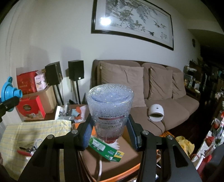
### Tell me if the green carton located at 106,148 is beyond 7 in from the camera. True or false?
true

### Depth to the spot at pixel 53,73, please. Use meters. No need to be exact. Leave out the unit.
0.71

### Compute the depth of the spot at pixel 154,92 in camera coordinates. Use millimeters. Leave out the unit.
1094

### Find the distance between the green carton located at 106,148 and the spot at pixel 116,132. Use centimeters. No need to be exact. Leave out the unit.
19

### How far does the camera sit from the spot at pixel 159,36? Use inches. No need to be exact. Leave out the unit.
45

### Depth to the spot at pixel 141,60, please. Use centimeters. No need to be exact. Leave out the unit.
125

